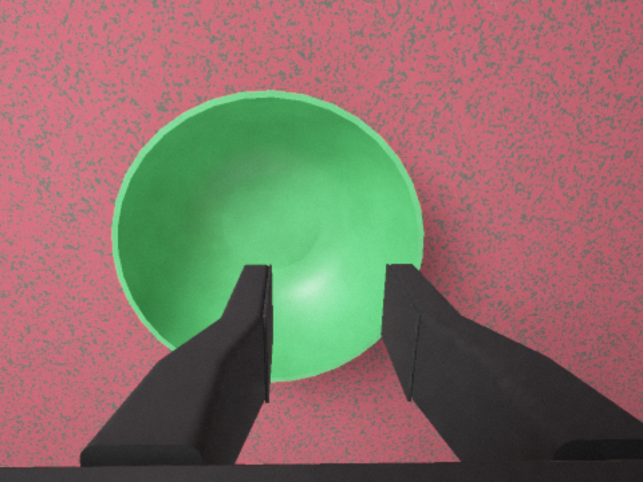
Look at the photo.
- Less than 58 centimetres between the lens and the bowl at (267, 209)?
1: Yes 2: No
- 1
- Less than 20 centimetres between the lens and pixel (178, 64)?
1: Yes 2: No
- 2
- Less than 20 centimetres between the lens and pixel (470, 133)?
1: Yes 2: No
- 2
